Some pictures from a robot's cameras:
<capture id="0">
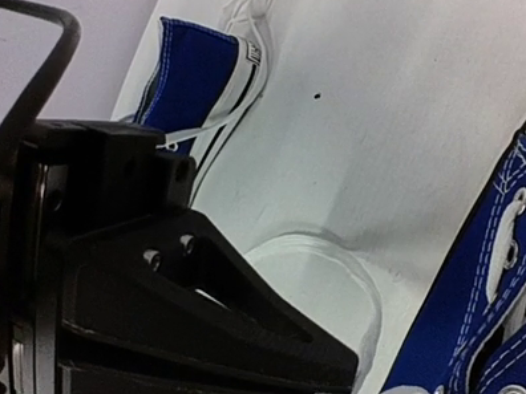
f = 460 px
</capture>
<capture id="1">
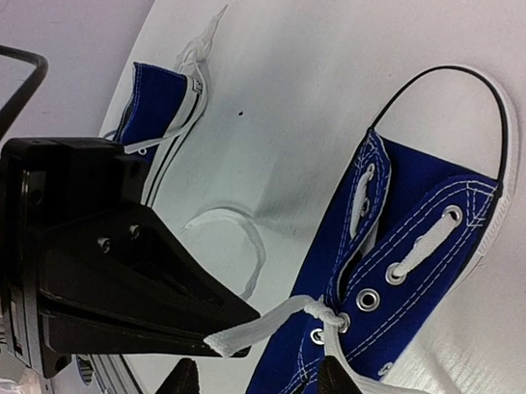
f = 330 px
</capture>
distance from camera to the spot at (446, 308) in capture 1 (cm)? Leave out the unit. 15.3
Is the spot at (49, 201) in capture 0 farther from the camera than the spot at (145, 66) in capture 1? No.
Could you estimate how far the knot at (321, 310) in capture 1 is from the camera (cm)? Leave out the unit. 13.8
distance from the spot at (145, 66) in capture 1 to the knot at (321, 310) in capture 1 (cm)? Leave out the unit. 27.7
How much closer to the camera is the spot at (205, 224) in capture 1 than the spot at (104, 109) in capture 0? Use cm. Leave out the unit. 31.4
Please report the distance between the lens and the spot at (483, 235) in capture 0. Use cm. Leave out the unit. 14.7
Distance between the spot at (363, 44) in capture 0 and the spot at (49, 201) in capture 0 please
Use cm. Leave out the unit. 20.3
